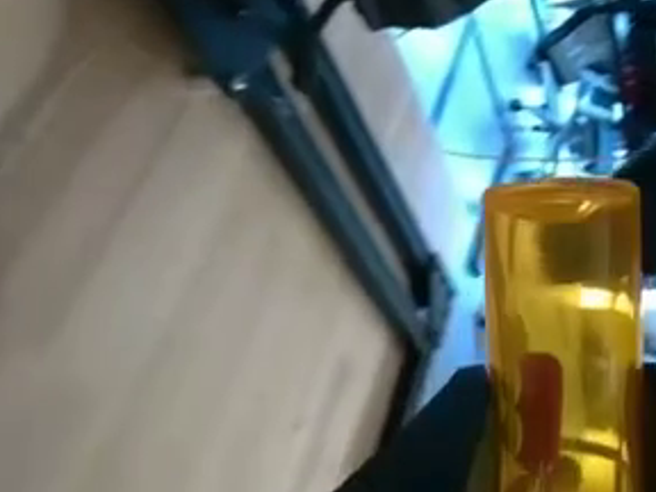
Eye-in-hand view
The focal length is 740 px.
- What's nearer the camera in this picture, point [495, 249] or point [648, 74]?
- Point [495, 249].
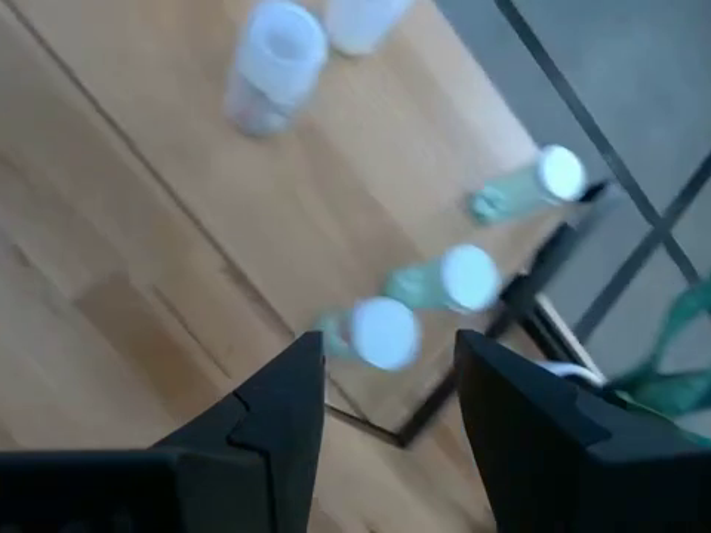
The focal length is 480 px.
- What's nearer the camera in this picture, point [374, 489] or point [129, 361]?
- Point [129, 361].
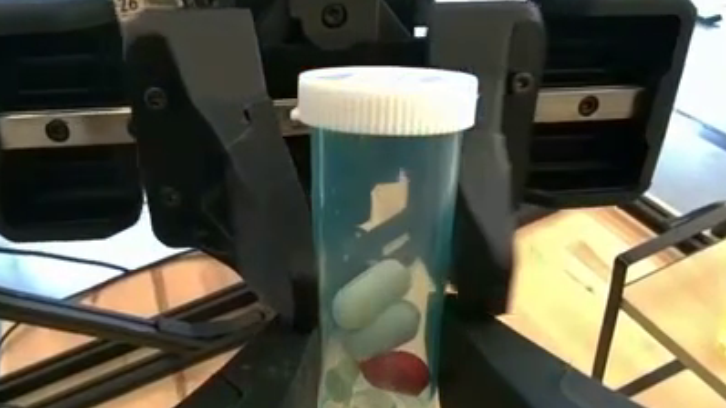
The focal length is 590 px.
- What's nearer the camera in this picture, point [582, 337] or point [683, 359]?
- Point [683, 359].
